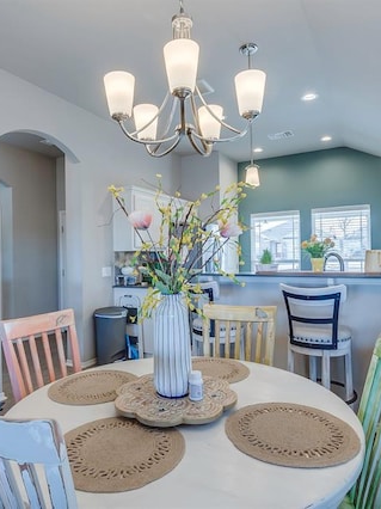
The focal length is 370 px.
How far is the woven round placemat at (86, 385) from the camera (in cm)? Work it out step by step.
Opposite edges: (49, 387), (136, 377)
Actual size ≈ 38.6 cm
Apparent size = sqrt((136 - 49)^2 + (387 - 377)^2) = 88 px
Distance = focal length * actual size / apparent size = 370 * 38.6 / 88 = 162.3 cm
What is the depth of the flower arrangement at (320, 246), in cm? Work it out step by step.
Opposite edges: (301, 245), (335, 245)
Actual size ≈ 32.1 cm
Apparent size = 335 - 301 = 34 px
Distance = focal length * actual size / apparent size = 370 * 32.1 / 34 = 349.3 cm
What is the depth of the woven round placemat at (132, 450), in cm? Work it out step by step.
Opposite edges: (69, 465), (185, 441)
Actual size ≈ 34.2 cm
Apparent size = sqrt((185 - 69)^2 + (465 - 441)^2) = 118 px
Distance = focal length * actual size / apparent size = 370 * 34.2 / 118 = 107.2 cm
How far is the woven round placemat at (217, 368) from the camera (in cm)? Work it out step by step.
Opposite edges: (191, 361), (249, 374)
Actual size ≈ 29.3 cm
Apparent size = sqrt((249 - 191)^2 + (374 - 361)^2) = 59 px
Distance = focal length * actual size / apparent size = 370 * 29.3 / 59 = 183.7 cm
